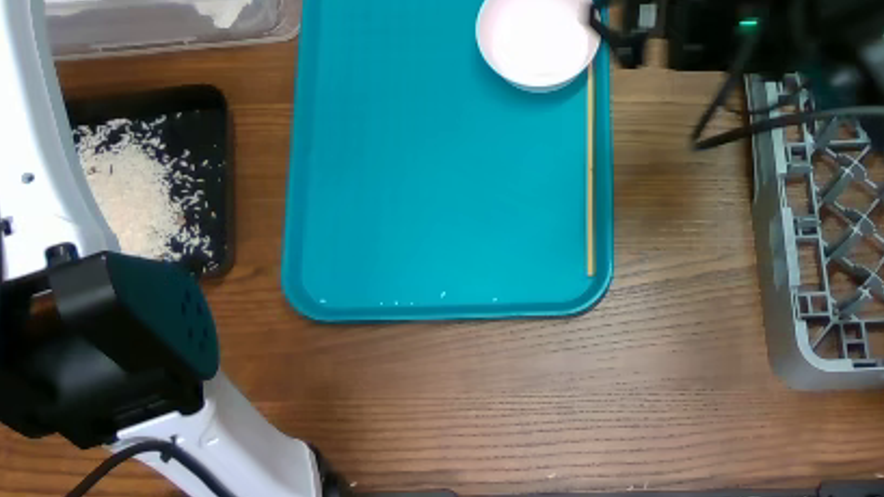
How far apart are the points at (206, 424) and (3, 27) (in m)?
0.234
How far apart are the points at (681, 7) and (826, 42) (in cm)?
12.4
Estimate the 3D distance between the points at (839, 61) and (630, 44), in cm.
16.7
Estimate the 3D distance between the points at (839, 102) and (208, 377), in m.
0.350
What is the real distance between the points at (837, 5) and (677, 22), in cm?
11.8
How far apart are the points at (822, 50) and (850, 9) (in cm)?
3.8
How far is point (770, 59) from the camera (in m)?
0.609
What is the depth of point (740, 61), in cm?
63.5
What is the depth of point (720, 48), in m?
0.638
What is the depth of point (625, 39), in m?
0.640
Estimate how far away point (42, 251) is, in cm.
42.7
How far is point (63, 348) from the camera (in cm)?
47.3
